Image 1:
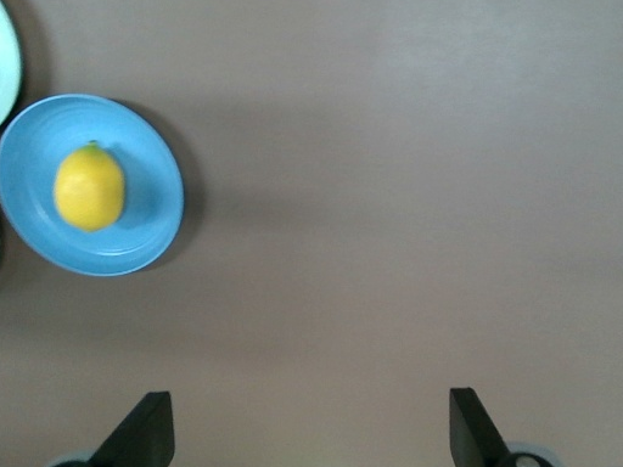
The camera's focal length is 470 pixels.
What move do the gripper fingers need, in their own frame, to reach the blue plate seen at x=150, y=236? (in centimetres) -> 20.1cm to the left, then 0.5cm up, then 36.3cm forward.
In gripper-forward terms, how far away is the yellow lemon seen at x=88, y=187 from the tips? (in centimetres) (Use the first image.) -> Approximately 30.3cm.
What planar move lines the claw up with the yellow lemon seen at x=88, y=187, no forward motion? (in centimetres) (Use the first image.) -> 23.5cm to the left, then 6.2cm up.
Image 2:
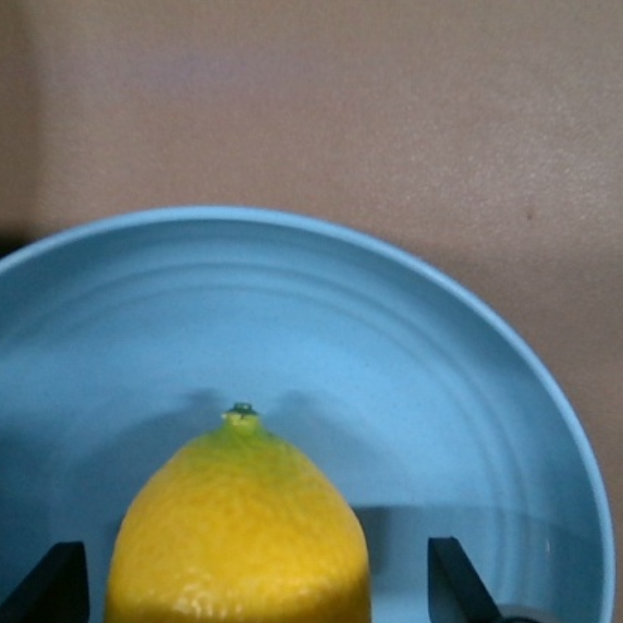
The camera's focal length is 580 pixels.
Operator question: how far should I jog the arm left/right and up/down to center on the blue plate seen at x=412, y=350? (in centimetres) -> 4.0cm to the right, then 5.8cm up.
